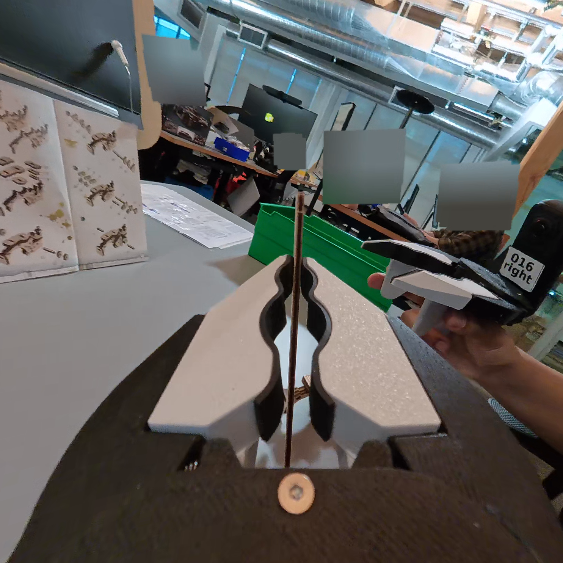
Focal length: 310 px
Query: The green bin located at (315, 244): less than 20 centimetres from camera? (Y/N)
Result: N
Query: How far back from the thin wooden parts sheet located at (295, 334) is point (394, 279) along the optical axis, in cm? Digits only.
Result: 6
Query: Which one's nearer, point (300, 8) or point (469, 51)?
Result: point (469, 51)
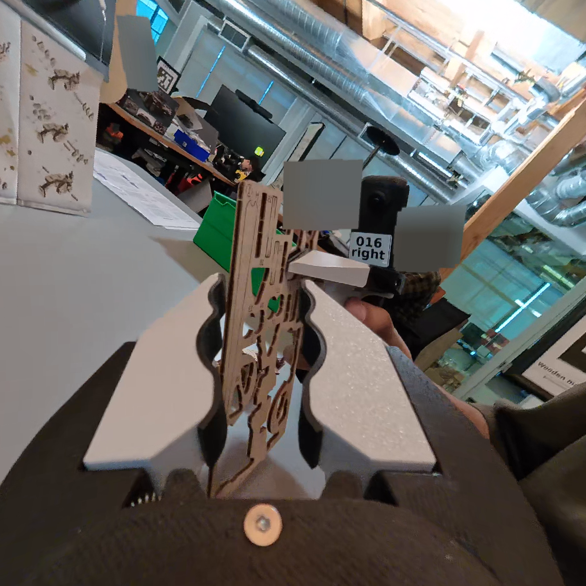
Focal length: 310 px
Query: Point (9, 75): less than 50 centimetres from camera? (Y/N)
Result: Y
Query: Which one's nearer, the green bin located at (218, 228) or the thin laser-cut wooden parts sheet located at (260, 321)?
Result: thin laser-cut wooden parts sheet
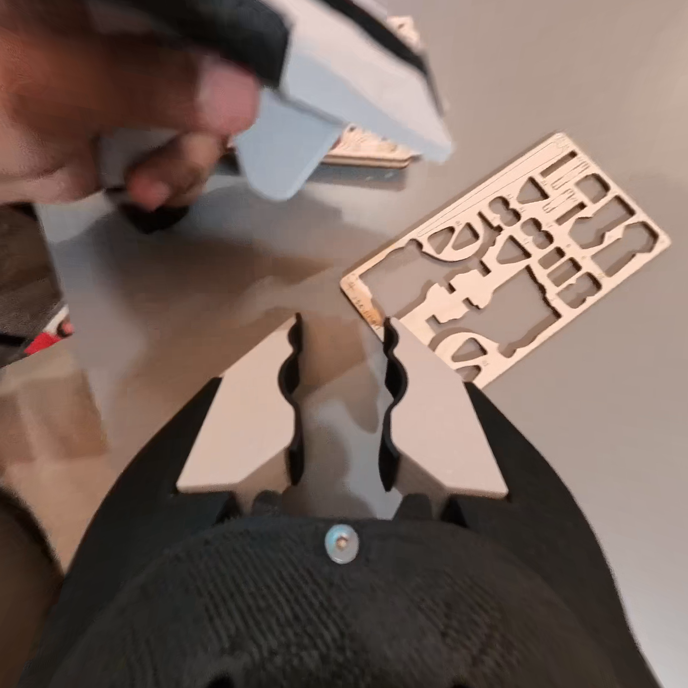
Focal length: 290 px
Query: The punched-out wooden sheet located at (465, 309): less than 10 centimetres from camera? (Y/N)
Result: N
Query: Which one's nearer, point (167, 528) or point (209, 219)?
Result: point (167, 528)
